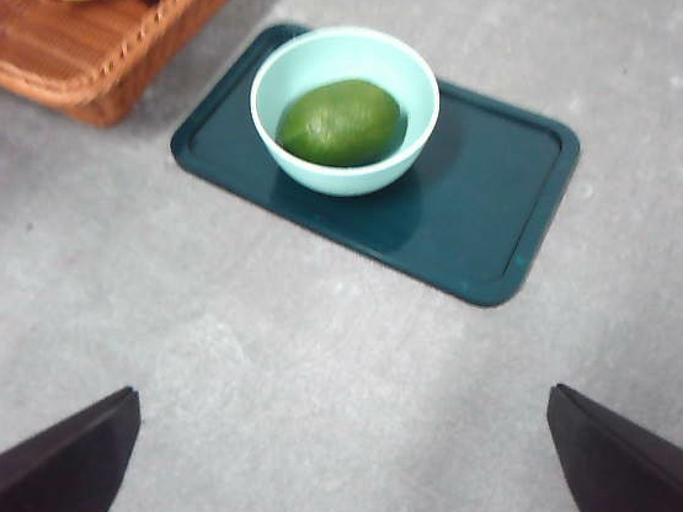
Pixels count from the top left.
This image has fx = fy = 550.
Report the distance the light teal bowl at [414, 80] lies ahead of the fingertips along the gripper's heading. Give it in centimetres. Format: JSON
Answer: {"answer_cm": 28.9}
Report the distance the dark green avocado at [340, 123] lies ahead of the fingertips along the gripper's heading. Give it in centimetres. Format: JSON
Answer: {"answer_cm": 25.7}
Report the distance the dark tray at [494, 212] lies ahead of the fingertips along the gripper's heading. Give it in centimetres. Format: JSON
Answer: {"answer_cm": 26.7}
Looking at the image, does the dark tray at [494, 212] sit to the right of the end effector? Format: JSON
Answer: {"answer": true}
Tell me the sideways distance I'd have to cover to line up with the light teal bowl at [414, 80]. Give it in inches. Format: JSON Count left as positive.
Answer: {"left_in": -1.9}
